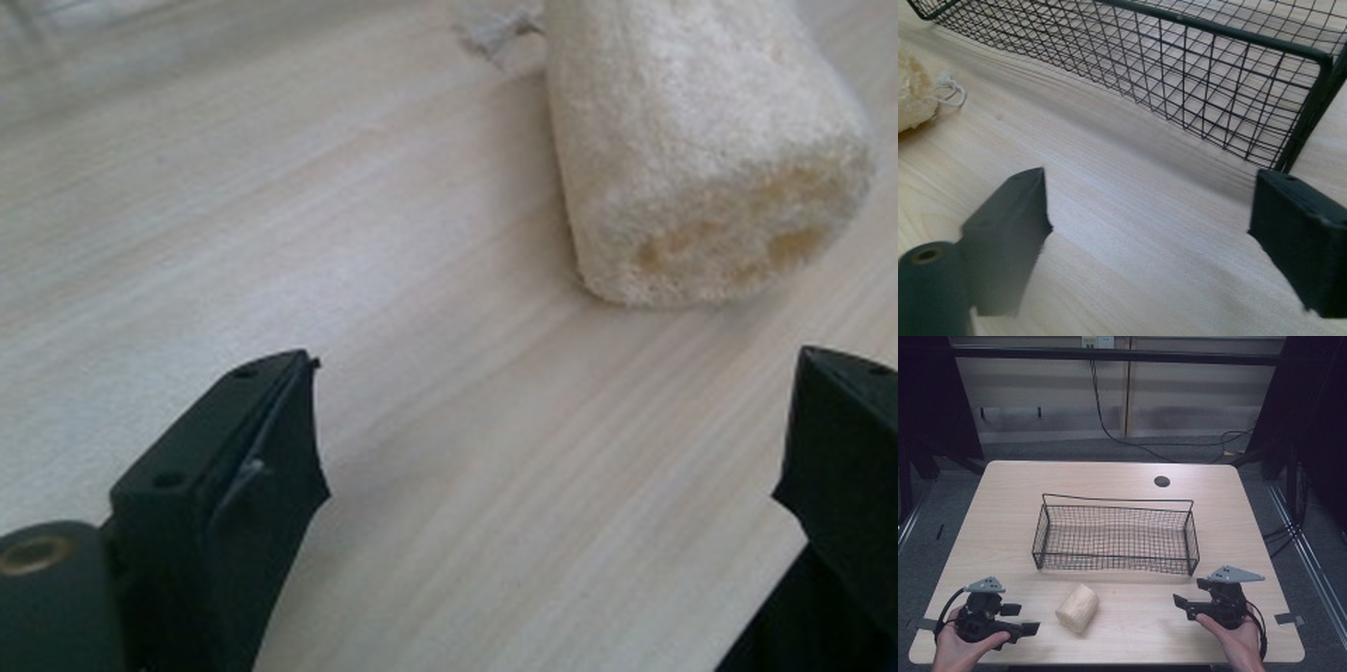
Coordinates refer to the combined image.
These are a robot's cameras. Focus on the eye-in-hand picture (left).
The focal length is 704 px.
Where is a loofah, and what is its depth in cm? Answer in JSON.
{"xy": [696, 115], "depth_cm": 13.1}
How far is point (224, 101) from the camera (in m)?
0.161
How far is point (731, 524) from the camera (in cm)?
17.0
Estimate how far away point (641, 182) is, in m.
0.135
